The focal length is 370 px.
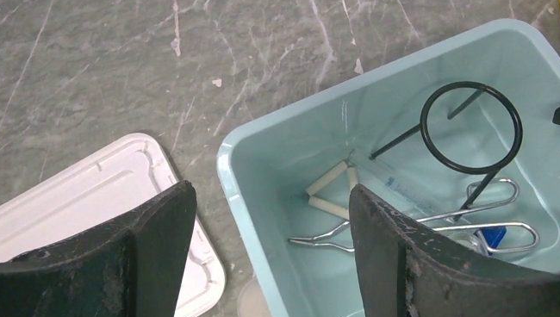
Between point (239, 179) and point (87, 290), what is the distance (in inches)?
8.91

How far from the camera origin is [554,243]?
1.309 ft

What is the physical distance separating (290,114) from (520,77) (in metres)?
0.210

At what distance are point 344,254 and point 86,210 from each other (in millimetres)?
300

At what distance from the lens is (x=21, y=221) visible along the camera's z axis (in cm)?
43.8

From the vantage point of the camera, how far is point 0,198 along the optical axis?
45.1 cm

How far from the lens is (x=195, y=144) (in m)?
0.450

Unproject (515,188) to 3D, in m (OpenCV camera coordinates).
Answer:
(0.267, 0.034, 0.414)

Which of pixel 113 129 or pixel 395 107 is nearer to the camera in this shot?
pixel 395 107

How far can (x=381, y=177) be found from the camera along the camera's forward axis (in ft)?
1.402

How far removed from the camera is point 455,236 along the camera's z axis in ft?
1.319

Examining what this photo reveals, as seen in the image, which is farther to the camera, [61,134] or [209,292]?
[61,134]

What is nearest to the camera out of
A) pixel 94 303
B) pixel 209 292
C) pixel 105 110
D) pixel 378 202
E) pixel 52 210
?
pixel 94 303

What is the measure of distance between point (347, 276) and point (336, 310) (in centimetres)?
3.7

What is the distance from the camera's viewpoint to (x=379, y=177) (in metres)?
0.428

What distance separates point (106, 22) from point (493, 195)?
53.2cm

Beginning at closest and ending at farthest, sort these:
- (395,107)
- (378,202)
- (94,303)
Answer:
(94,303) < (378,202) < (395,107)

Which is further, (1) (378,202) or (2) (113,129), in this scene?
(2) (113,129)

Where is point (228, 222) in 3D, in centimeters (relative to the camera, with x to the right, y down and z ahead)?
(-5.8, 7.3, 42.7)

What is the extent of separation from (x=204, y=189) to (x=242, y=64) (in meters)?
0.163

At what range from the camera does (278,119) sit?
0.300 metres

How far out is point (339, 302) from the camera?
40.1 centimetres

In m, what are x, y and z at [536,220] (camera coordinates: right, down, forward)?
(0.289, 0.069, 0.412)
